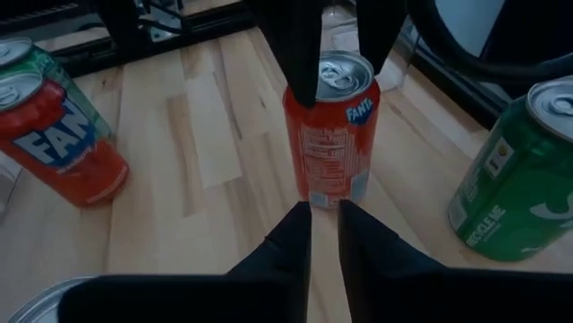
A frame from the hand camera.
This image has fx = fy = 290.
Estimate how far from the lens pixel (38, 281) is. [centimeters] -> 25 cm
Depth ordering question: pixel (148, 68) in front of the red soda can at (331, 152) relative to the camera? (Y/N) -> N
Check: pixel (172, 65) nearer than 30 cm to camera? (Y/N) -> N
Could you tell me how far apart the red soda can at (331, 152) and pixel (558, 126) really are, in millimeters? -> 113 mm
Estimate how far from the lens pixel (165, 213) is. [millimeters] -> 278 mm
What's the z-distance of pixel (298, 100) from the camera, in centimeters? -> 17 cm
